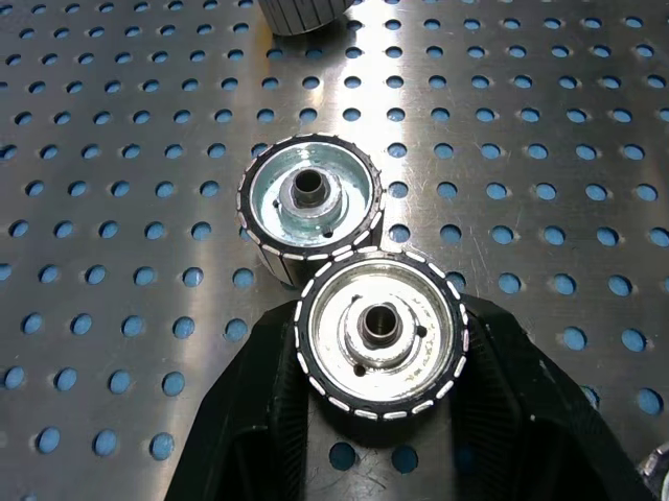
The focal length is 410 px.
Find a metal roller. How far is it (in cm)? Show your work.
Position in the image: (309, 193)
Edges: (249, 236), (373, 167)
Span in pixels = √((373 - 249)² + (236 - 167)²) = 142 px
True span ≈ 3.6 cm
Distance from the camera = focal length × true span / span in pixels = 410 × 3.6 / 142 = 10.4 cm
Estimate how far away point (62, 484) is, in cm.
10.0
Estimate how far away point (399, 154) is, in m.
0.138
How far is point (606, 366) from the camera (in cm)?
10.5
